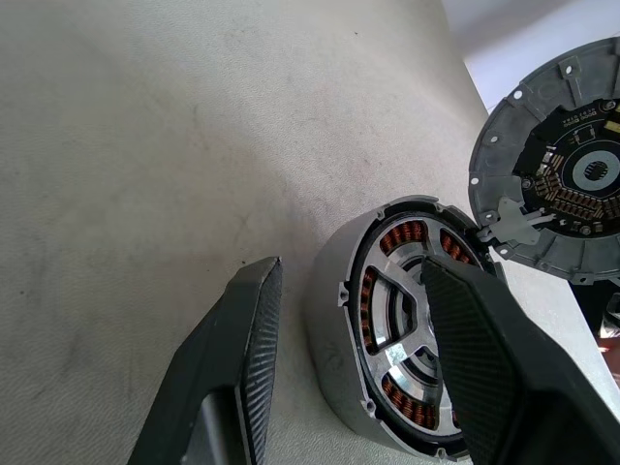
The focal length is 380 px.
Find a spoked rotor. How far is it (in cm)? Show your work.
Position in the image: (401, 334)
Edge pixels: (400, 419), (423, 216)
Span in pixels = sqrt((423 - 400)^2 + (419 - 216)^2) = 204 px
Physical span ≈ 7.3 cm
Distance = focal length * physical span / span in pixels = 380 * 7.3 / 204 = 13.6 cm
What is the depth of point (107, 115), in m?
0.114
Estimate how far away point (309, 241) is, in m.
0.154
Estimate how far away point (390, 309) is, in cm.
13.0
